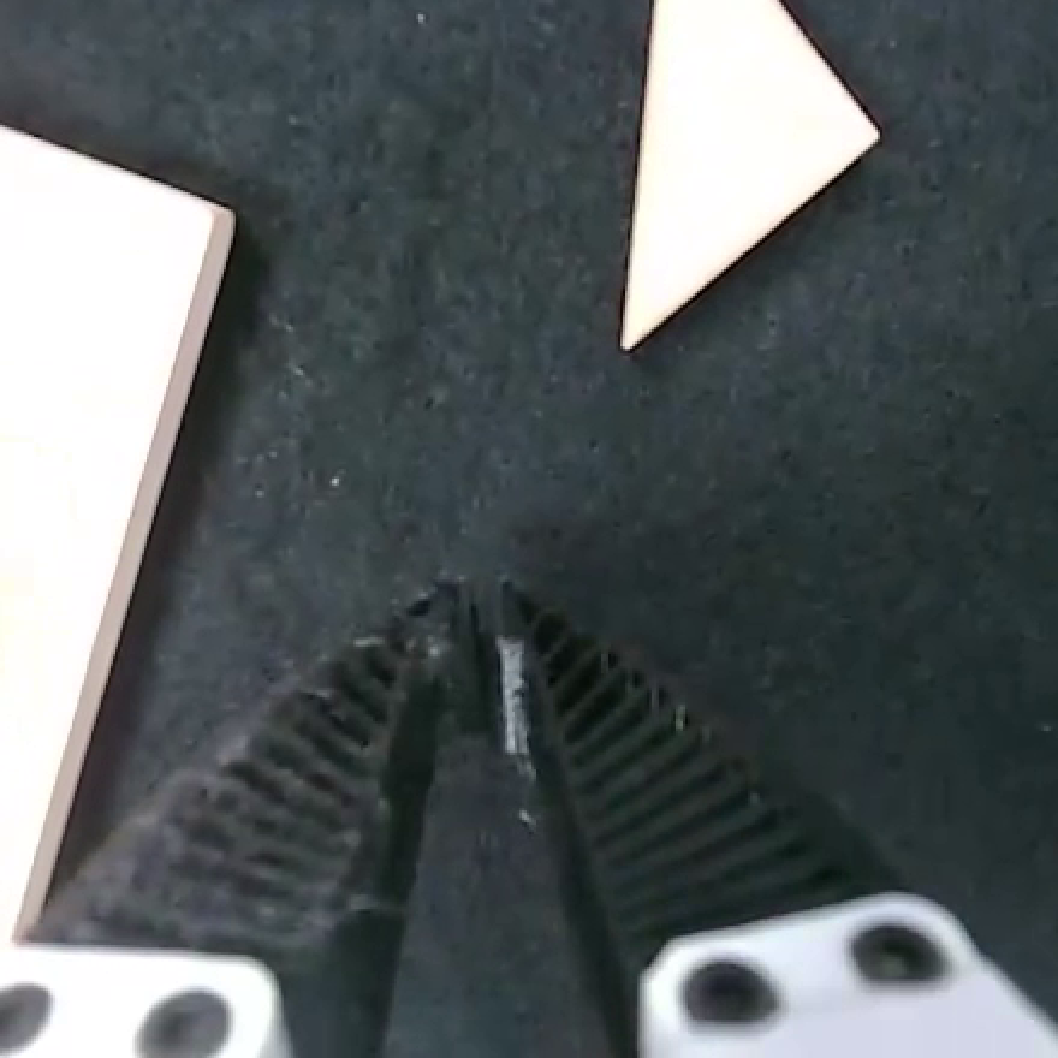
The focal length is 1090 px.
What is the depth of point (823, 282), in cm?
12.6
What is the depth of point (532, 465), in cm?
12.9
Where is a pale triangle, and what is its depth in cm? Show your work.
Pixel: (729, 121)
Edge pixels: (641, 125), (874, 146)
Size in pixels = √((874 − 641)² + (146 − 125)²) = 234 px
Actual size ≈ 2.5 cm
Depth = focal length × actual size ÷ size in pixels = 1090 × 2.5 ÷ 234 = 11.6 cm
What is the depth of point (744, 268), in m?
0.125
